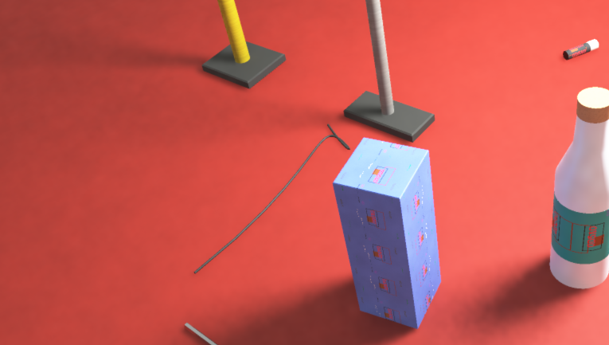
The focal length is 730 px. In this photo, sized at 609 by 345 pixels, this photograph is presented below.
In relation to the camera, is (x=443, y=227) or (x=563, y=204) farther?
(x=443, y=227)

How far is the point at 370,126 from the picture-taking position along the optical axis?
1043 millimetres

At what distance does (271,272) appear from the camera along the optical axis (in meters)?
0.879

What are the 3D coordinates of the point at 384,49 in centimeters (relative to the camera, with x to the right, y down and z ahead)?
(10.4, -16.1, 96.5)

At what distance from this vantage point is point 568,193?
70.4 centimetres

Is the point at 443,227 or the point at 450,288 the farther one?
the point at 443,227

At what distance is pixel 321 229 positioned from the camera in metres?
0.917

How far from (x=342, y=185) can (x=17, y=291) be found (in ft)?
1.633

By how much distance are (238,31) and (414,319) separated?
23.27 inches

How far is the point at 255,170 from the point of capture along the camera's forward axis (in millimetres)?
1022

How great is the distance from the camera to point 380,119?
40.55 inches

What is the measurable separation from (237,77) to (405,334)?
1.819ft

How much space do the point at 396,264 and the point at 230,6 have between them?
0.579 m

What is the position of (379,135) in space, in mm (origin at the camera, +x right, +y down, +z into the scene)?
(105, -52, 1030)

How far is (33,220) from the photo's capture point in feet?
3.386

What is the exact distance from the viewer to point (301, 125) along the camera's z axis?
1.078m

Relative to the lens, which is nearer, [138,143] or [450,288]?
[450,288]
